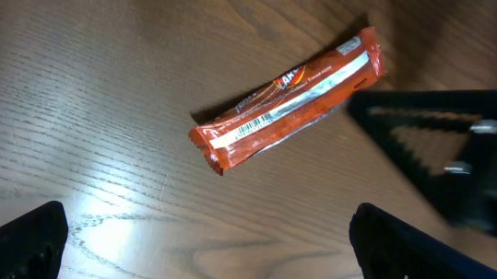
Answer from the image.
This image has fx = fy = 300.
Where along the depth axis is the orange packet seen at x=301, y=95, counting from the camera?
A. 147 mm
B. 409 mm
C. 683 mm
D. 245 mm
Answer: D
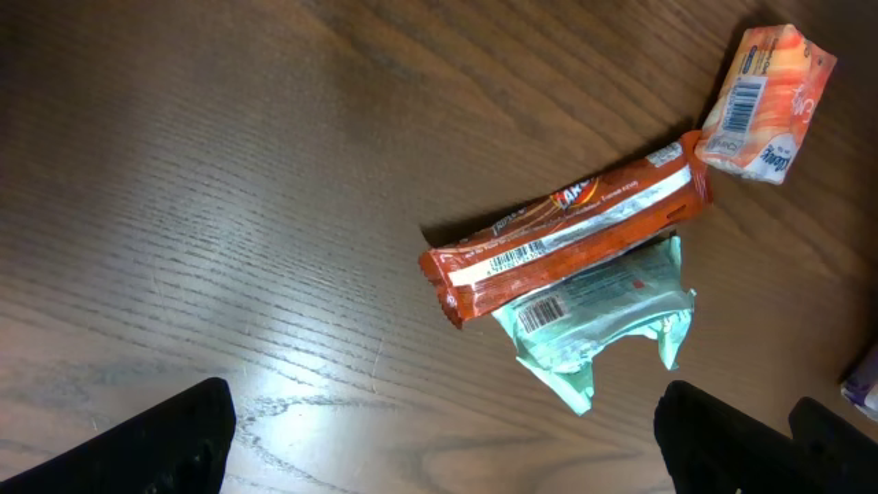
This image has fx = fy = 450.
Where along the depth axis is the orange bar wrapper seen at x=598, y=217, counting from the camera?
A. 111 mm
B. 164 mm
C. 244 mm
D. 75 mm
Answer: C
